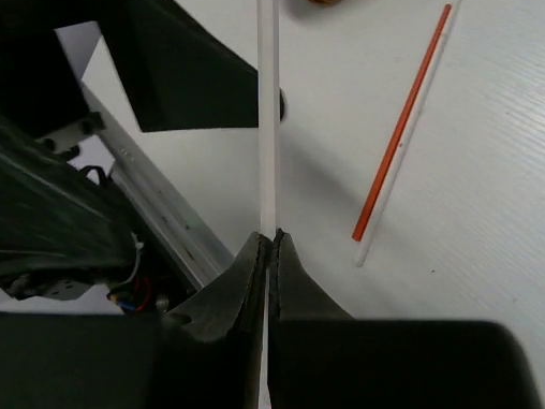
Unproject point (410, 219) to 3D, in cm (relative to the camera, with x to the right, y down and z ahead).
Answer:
(10.2, 1.1, 30.7)

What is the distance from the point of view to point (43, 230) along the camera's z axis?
10.1 centimetres

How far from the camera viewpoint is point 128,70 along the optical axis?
0.600ft

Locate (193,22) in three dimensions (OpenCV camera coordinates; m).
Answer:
(-0.031, -0.071, 0.162)

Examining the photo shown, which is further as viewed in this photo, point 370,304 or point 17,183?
point 370,304

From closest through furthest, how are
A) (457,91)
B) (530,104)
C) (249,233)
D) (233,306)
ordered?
1. (233,306)
2. (530,104)
3. (457,91)
4. (249,233)

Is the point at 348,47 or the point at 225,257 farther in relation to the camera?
the point at 225,257

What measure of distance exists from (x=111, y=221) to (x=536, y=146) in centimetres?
26.9

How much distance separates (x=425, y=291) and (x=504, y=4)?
0.207m

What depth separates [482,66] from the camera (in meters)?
0.284

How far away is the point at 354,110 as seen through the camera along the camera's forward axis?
1.118 ft

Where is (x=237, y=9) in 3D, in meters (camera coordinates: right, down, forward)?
(-0.036, -0.201, 0.429)

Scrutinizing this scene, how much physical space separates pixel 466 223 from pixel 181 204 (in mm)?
294

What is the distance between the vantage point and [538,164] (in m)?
0.260

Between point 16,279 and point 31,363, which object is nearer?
point 31,363

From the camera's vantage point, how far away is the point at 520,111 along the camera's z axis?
0.268 metres

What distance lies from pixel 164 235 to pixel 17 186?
0.385 m

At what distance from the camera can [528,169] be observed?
0.865 ft

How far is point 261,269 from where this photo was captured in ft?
0.356

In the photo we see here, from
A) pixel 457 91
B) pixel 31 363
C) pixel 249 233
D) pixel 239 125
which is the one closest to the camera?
pixel 31 363

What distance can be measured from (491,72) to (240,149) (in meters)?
0.228

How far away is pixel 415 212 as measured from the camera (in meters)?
0.305

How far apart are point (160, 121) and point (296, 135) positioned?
19.8 cm
